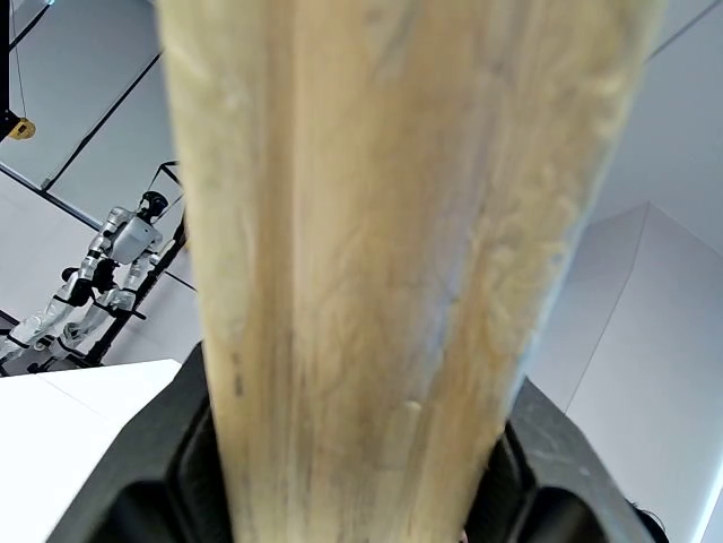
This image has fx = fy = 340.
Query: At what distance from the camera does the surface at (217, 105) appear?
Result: Somewhere near 0.058 meters.
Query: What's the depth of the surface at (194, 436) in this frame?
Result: I'd say 0.055 meters.
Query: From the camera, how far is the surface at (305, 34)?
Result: 0.052 meters.
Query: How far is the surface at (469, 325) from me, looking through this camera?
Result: The depth is 0.070 meters.
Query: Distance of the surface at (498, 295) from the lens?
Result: I'd say 0.067 meters.
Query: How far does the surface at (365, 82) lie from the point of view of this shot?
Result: The camera is 0.056 meters from the surface at (365, 82).
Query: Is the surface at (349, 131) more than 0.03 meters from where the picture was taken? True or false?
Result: true
